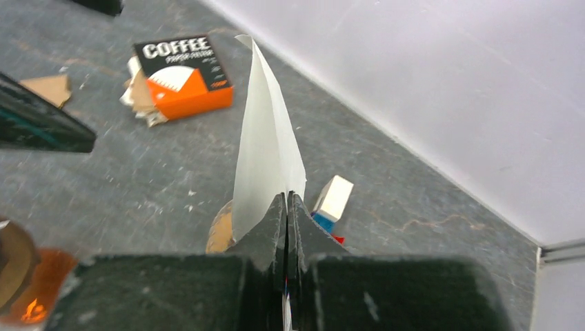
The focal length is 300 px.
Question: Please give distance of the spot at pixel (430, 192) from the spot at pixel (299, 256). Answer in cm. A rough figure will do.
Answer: 59 centimetres

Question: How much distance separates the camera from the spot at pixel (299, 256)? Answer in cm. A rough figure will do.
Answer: 7 centimetres

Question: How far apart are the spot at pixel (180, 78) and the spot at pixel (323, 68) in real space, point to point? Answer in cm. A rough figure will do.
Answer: 30 centimetres

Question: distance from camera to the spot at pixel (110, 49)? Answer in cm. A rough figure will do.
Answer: 55 centimetres

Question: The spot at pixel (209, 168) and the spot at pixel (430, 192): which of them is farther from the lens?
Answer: the spot at pixel (430, 192)

